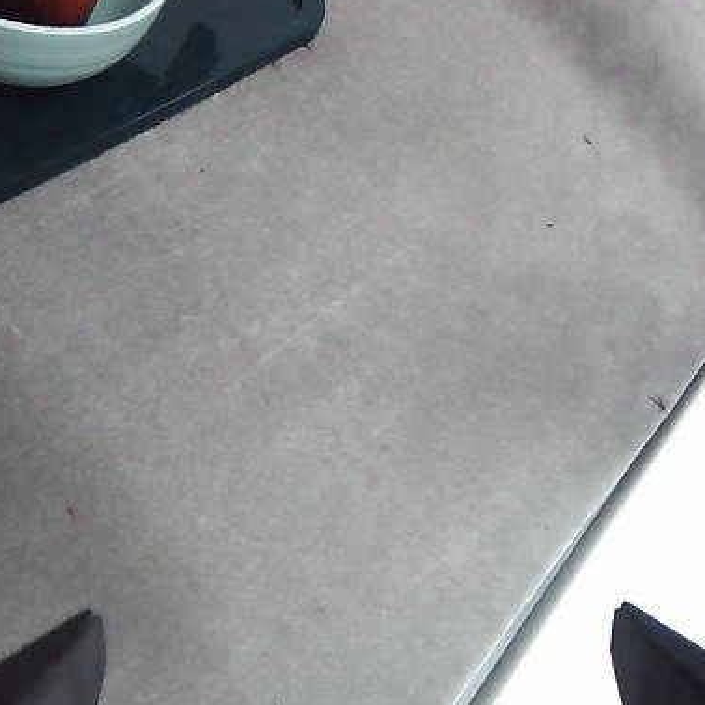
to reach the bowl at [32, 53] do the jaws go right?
No
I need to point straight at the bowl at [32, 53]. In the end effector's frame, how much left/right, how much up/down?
Left 11.3 cm, up 8.9 cm
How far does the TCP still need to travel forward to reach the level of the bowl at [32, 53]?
Approximately 21.1 cm
